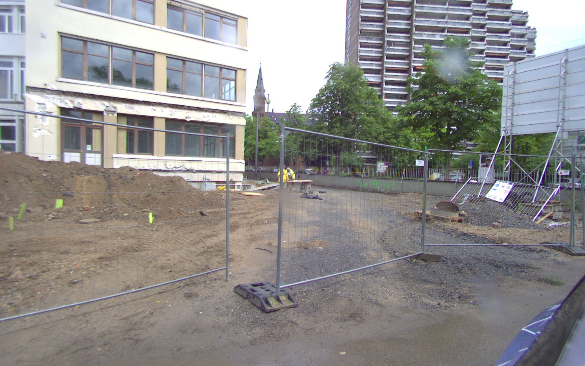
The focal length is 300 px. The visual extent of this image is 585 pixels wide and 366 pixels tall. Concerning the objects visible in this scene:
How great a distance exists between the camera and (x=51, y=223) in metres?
7.13

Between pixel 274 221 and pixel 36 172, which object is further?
pixel 36 172

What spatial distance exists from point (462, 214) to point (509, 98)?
929 cm

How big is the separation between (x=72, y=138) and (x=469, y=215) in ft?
105

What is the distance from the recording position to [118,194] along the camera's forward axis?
10252 millimetres

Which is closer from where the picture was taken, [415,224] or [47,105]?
[415,224]

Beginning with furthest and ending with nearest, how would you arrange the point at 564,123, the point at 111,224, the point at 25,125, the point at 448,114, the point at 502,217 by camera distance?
the point at 448,114
the point at 25,125
the point at 564,123
the point at 502,217
the point at 111,224

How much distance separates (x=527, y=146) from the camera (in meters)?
33.6

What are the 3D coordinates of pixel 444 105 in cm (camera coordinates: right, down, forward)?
(1047, -480, 2031)

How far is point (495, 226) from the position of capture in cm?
884

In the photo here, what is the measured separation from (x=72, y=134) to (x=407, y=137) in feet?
138

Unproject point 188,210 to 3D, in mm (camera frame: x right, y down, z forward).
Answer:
(-3499, 1047, 10560)

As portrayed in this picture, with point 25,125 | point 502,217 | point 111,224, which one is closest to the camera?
point 111,224

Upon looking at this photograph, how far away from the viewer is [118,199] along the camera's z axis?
31.6ft

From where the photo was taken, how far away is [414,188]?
806 inches

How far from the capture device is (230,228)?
293 inches

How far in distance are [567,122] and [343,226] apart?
40.3ft

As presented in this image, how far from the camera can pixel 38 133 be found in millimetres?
17501

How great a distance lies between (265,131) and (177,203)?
41353 millimetres

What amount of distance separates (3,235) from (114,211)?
104 inches

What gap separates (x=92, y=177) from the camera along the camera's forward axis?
10.2 m

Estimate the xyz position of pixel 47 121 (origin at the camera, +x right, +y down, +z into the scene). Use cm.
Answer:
(-1408, -325, 1769)

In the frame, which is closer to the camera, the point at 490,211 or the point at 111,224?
the point at 111,224
